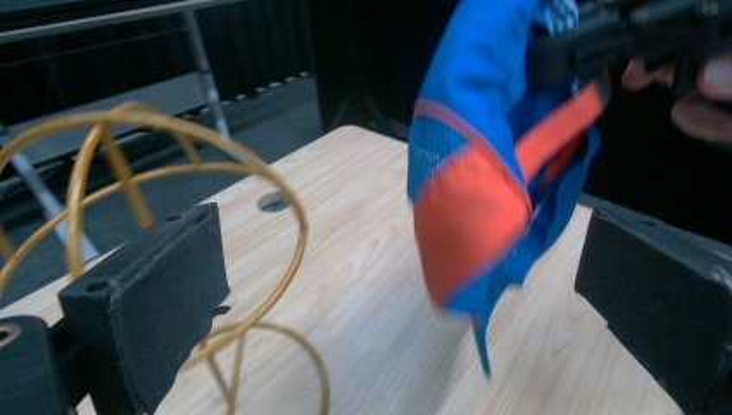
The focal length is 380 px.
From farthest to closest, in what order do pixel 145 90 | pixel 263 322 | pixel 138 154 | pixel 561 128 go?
pixel 138 154 > pixel 145 90 > pixel 263 322 > pixel 561 128

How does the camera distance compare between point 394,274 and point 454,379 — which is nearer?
point 454,379

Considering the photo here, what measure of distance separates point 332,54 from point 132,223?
104.9 cm

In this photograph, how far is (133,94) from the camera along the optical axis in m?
1.54

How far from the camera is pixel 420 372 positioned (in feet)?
1.09

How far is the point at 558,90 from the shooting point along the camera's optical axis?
0.609 ft

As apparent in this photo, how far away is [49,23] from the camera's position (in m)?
0.88

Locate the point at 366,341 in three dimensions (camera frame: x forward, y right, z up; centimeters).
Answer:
(35.8, 0.1, -12.7)

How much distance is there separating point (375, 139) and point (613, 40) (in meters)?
0.52

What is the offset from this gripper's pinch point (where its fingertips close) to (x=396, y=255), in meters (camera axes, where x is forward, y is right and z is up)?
(0.334, 0.026, -0.049)

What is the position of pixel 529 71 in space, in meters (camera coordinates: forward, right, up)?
(0.184, 0.080, 0.067)

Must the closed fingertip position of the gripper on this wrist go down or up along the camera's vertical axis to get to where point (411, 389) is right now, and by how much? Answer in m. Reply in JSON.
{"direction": "down", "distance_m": 0.148}

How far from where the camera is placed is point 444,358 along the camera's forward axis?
1.120 feet

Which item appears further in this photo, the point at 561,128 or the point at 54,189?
the point at 54,189

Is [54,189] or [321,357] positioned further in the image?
[54,189]

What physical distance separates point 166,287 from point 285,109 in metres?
2.34

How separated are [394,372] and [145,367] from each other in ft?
0.99

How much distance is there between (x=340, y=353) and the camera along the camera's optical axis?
1.145 feet

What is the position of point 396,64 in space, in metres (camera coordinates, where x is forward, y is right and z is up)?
(1.542, 0.124, 0.589)

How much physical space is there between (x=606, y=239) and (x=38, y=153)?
1825 millimetres

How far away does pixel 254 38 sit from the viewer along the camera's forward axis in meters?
2.26

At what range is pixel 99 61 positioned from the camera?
5.214 ft

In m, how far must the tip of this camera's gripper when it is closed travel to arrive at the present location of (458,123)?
0.06

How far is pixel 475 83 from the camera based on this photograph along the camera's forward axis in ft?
0.48

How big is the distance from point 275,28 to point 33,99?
135.3 cm

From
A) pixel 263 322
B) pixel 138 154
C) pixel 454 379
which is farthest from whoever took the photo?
pixel 138 154

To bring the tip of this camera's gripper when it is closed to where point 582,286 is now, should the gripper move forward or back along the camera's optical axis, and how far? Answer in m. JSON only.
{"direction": "back", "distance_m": 0.022}
